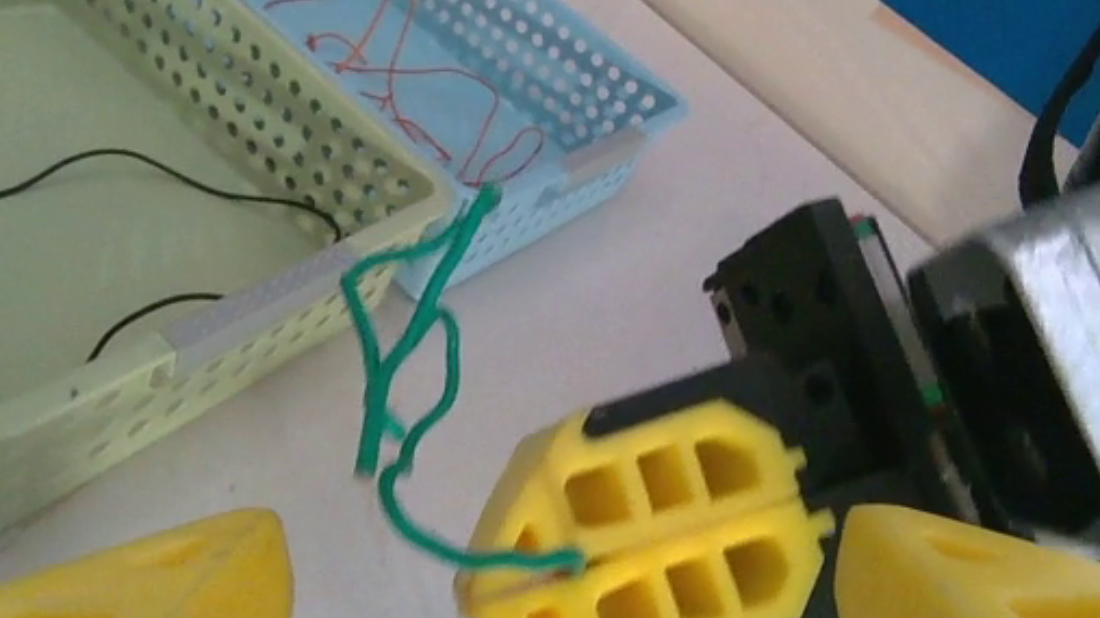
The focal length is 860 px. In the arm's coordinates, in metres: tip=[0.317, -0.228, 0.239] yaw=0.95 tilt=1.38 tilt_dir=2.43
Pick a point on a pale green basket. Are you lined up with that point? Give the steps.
Pale green basket: at (50, 408)
Where the gripper would land if lowered straight down: below the image
Gap right in the image ≈ -0.091 m
Gap up in the image ≈ 0.100 m
Image right, in the arm's axes = (cos(yaw), sin(yaw)) = (cos(0.95), sin(0.95)) = (0.582, 0.813)
Image up, in the arm's axes = (-sin(yaw), cos(yaw)) = (-0.813, 0.582)
Move = gap right * image right + gap up * image up = -0.091 * (0.582, 0.813) + 0.100 * (-0.813, 0.582) = (-0.134, -0.016) m
Target = tip + move = (0.317, -0.228) + (-0.134, -0.016) = (0.183, -0.244) m
Length of the move = sqrt((-0.134)^2 + (-0.016)^2) = 0.135 m
Lined up (within 0.02 m)? 0.135 >= 0.02, so no
